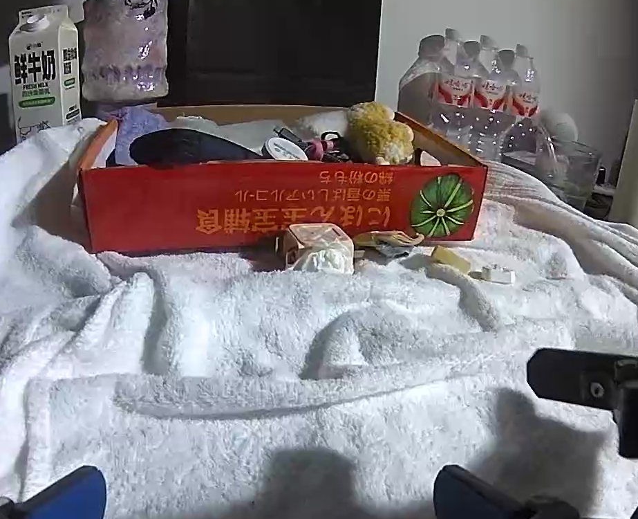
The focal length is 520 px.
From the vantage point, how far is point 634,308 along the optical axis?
36.0 centimetres

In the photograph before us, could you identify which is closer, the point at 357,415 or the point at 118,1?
the point at 357,415

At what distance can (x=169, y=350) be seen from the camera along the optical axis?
256 millimetres

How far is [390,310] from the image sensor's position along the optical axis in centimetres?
30.8

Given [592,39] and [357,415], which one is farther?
[592,39]

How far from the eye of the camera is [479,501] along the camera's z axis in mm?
107

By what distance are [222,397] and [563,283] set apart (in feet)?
0.94

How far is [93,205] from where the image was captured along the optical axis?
34.7 cm

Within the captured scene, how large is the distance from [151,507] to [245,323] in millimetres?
134

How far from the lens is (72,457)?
19.2 cm

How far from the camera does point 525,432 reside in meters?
0.23

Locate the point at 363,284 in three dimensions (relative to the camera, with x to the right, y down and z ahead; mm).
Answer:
(28, 16, 329)

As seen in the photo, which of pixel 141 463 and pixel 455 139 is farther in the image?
pixel 455 139

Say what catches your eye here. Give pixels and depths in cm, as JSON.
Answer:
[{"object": "red cardboard box", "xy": [277, 212], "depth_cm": 38.2}]

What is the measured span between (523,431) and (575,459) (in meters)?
0.03

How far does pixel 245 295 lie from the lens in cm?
30.6

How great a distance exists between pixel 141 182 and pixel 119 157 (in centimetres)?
12.2

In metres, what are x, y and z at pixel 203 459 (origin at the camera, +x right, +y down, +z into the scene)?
(-0.049, 0.085, 0.205)
